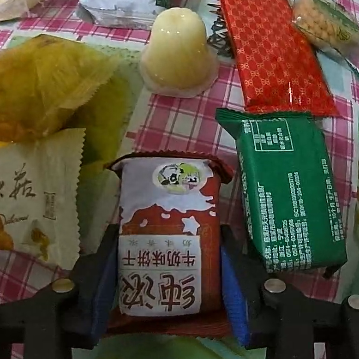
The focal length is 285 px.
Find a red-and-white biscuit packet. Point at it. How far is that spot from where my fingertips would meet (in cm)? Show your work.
Where the fingertips would meet: pixel (167, 235), depth ≈ 12.9 cm
Red-and-white biscuit packet: pixel (165, 239), depth ≈ 10.1 cm
Forward = object depth − fingertip depth = 10.1 − 12.9 = -2.8 cm
Right of the fingertips ≈ -0.1 cm
Down from the fingertips ≈ -0.7 cm
Distance = √(forward² + right² + down²) = √((-2.8)² + (-0.1)² + (-0.7)²) = 2.9 cm
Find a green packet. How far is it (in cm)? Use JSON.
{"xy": [290, 193], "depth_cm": 10.8}
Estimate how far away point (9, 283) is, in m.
0.117
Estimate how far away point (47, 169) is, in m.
0.123
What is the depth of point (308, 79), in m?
0.147
